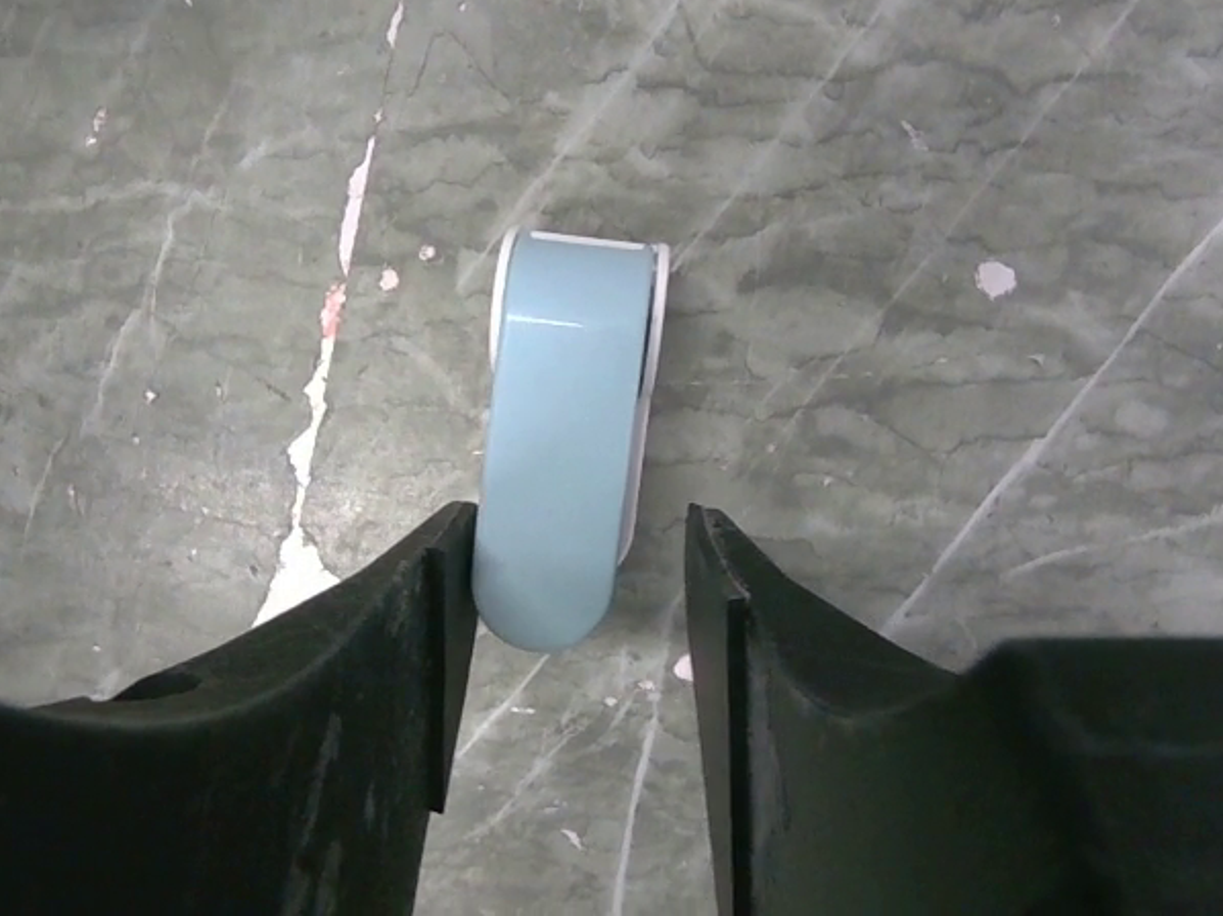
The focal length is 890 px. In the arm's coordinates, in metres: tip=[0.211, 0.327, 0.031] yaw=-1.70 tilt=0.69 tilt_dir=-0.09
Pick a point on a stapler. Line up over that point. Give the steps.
Stapler: pixel (563, 405)
Spot straight below the gripper: (583, 532)
Error right in the picture ≈ -0.002 m
Error up in the picture ≈ 0.023 m
Picture right, in the arm's axes = (cos(yaw), sin(yaw)) = (cos(-1.70), sin(-1.70)) = (-0.129, -0.992)
Picture up, in the arm's axes = (-sin(yaw), cos(yaw)) = (0.992, -0.129)
Move = error right × picture right + error up × picture up = -0.002 × (-0.129, -0.992) + 0.023 × (0.992, -0.129) = (0.023, -0.001) m
Goal = tip + move = (0.211, 0.327) + (0.023, -0.001) = (0.234, 0.326) m
Distance to move = √(0.023² + (-0.001)²) = 0.023 m
Lined up to begin with (within 0.02 m)? 0.023 ≥ 0.02, so no
